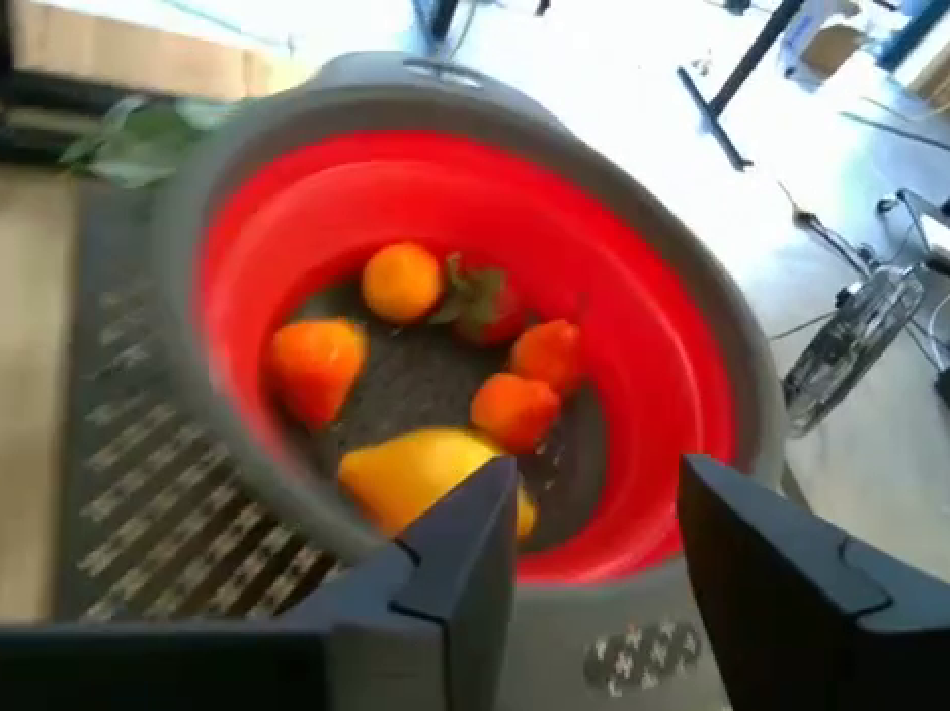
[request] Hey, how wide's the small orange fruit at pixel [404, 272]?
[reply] 3.2 cm
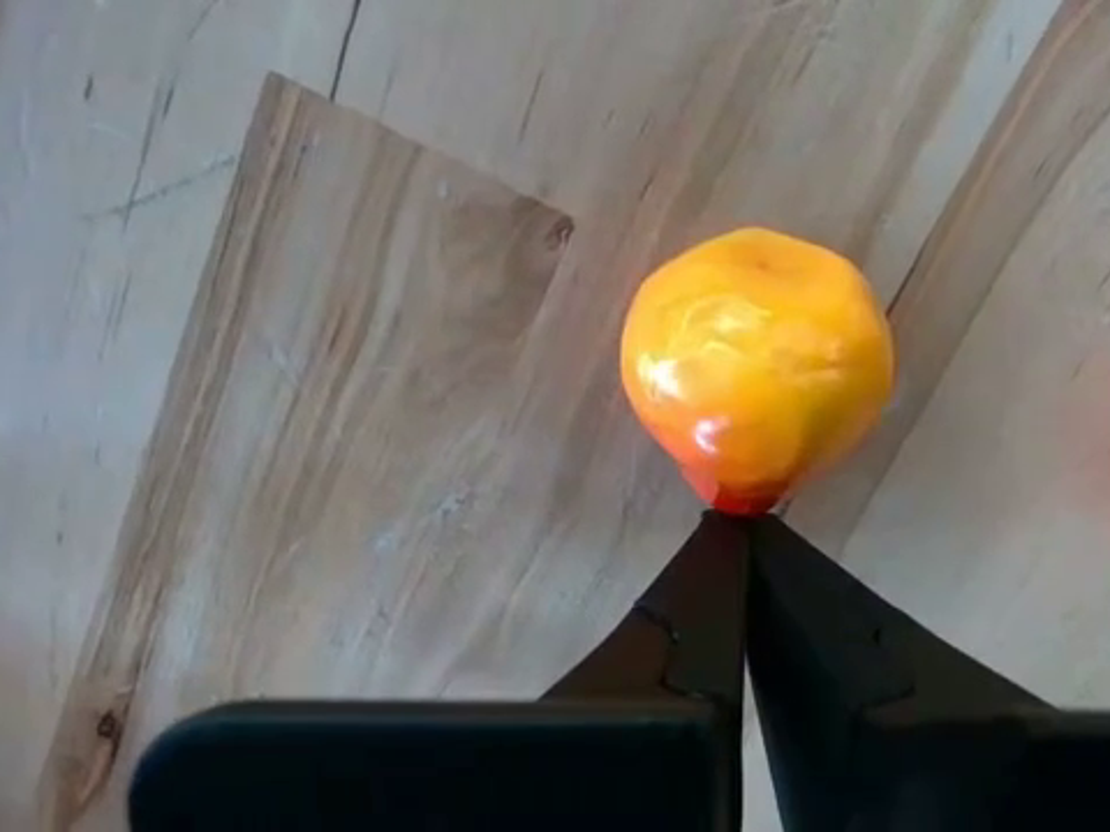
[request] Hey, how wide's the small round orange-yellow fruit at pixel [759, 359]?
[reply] 3.2 cm
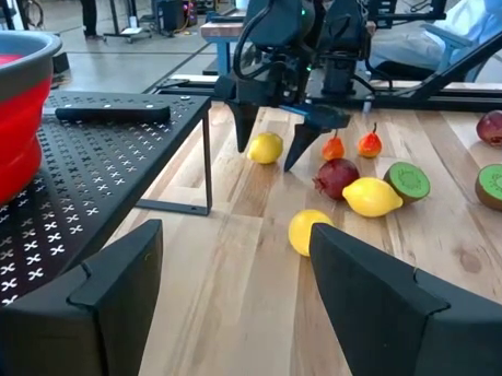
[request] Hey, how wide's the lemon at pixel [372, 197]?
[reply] 4.6 cm
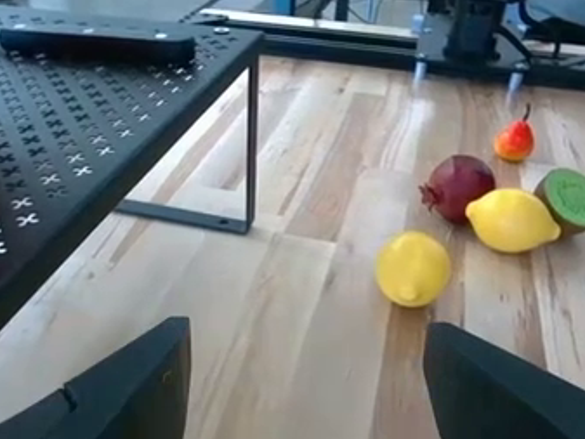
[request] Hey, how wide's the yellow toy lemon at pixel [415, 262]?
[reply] 4.5 cm
